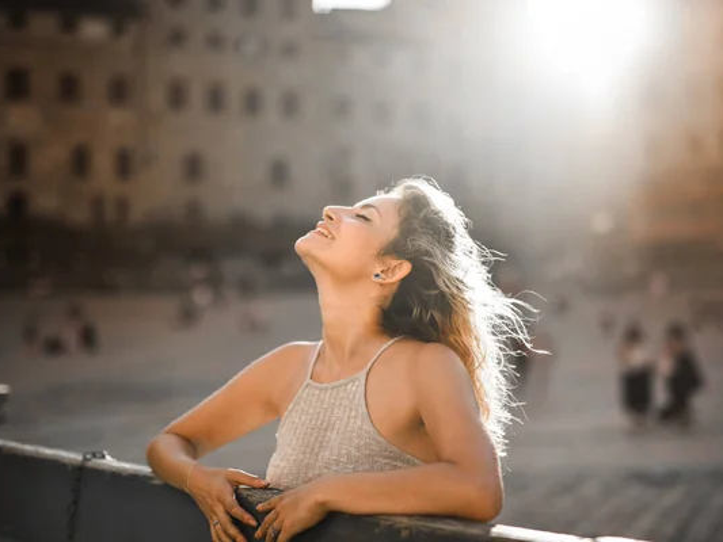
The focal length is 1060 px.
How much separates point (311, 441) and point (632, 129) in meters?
60.4

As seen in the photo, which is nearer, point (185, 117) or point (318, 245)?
point (318, 245)

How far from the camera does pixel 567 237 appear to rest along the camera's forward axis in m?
56.0

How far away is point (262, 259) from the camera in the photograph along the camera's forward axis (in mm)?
52541

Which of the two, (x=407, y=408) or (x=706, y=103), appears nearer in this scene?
(x=407, y=408)

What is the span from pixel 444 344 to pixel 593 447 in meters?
10.7

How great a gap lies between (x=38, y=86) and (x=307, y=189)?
47.2 ft

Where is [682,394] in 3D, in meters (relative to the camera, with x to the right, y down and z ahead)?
(4.36, 1.68, 14.41)

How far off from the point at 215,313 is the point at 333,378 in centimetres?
3369

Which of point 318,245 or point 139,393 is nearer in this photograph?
point 318,245

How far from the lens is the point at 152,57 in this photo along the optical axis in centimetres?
5342

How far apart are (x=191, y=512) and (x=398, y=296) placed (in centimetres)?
75

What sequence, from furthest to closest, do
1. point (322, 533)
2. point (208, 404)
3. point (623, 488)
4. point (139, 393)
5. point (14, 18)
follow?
point (14, 18) > point (139, 393) > point (623, 488) > point (208, 404) > point (322, 533)

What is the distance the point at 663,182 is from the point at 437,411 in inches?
2369

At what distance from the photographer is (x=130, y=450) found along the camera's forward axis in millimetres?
11871

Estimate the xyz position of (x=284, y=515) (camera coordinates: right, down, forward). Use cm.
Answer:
(-17, 53, 229)

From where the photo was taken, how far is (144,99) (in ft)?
175

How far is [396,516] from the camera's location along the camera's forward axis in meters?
2.21

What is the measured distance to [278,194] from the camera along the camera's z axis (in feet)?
181

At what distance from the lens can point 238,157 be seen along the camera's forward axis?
55128 mm

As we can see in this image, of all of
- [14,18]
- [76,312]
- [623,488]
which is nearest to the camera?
[623,488]

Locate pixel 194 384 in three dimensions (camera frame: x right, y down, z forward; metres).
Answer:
(-3.16, 2.15, 20.08)

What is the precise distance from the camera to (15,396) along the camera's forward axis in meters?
17.8
